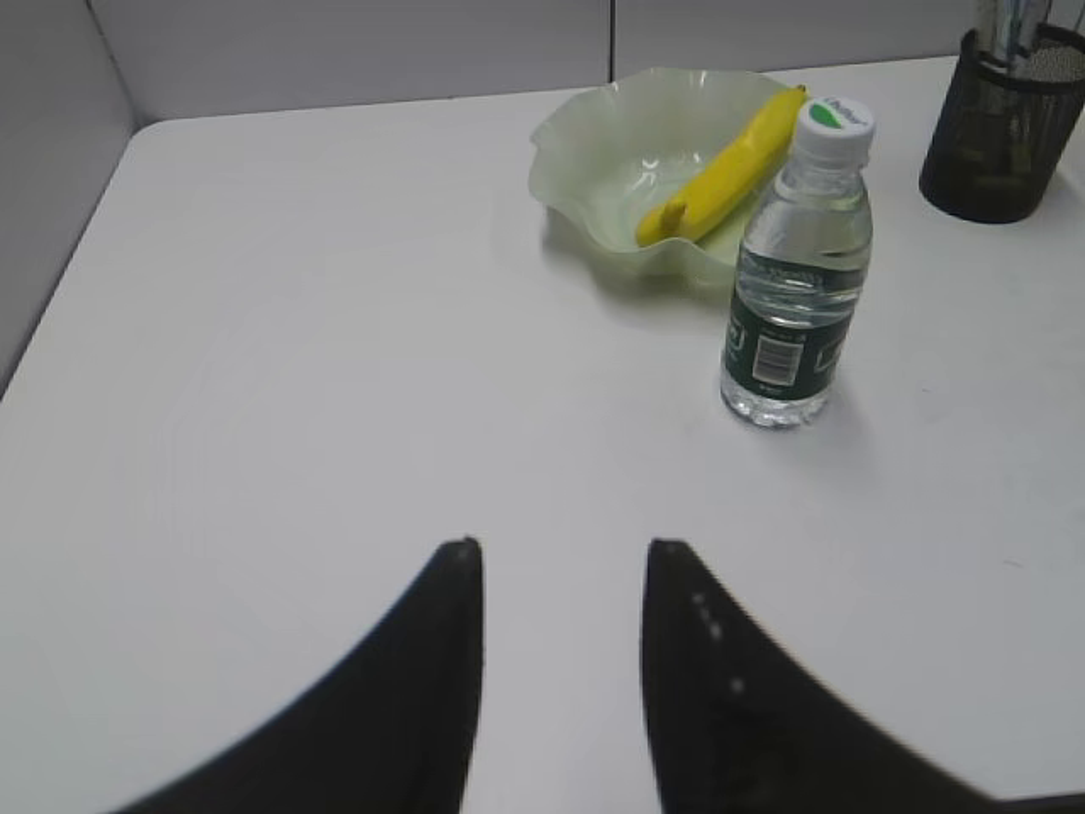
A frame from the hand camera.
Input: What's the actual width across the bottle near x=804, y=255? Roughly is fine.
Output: That'd be about 6 centimeters.
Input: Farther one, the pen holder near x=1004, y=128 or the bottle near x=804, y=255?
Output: Looks like the pen holder.
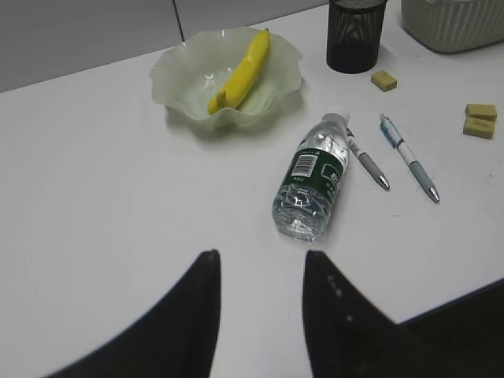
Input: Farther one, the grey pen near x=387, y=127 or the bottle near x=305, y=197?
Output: Looks like the grey pen.
